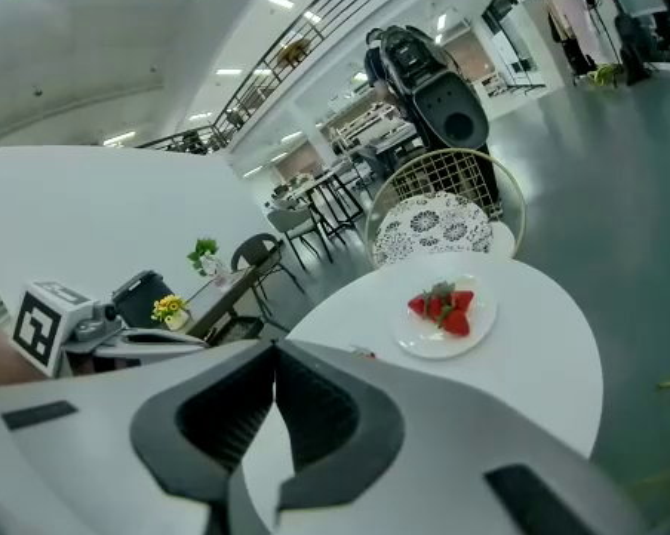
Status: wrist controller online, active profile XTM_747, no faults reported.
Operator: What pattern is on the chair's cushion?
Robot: Dark floral pattern on white
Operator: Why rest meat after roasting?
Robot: Resting lets the juices redistribute so the meat stays moist when it is sliced.
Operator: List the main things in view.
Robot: Gripper, round table, plate, strawberries, chairs, flowers, backpack
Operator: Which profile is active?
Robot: The active profile is XTM_747.
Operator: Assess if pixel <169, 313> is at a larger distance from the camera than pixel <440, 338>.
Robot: yes
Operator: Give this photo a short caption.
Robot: Gripper near a table with strawberries
